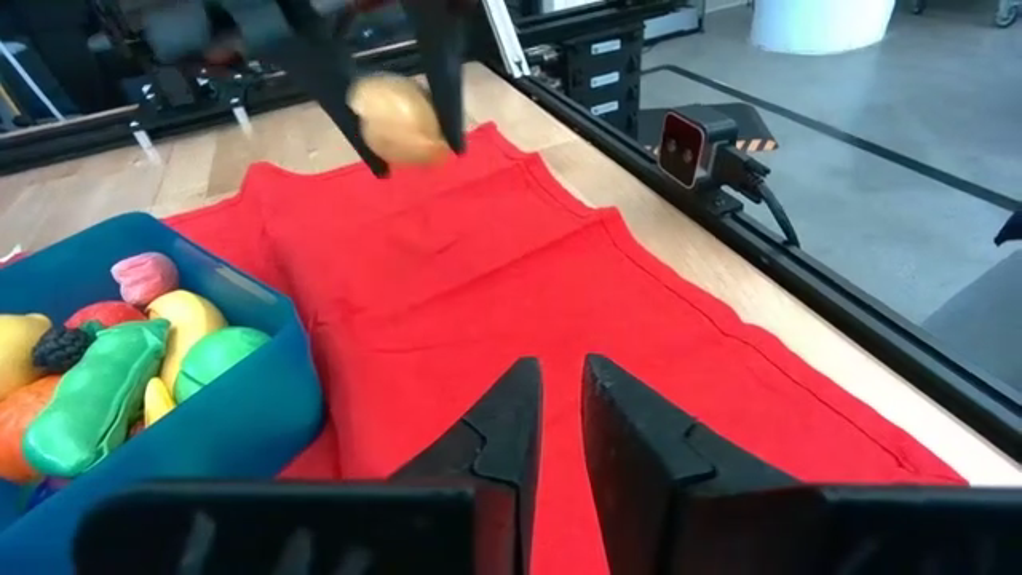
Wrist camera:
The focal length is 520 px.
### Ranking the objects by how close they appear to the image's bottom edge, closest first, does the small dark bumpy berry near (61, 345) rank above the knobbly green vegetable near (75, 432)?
No

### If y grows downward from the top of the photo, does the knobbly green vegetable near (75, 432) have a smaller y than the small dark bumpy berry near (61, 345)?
No

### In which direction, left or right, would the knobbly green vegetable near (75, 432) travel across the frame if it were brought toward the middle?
Right

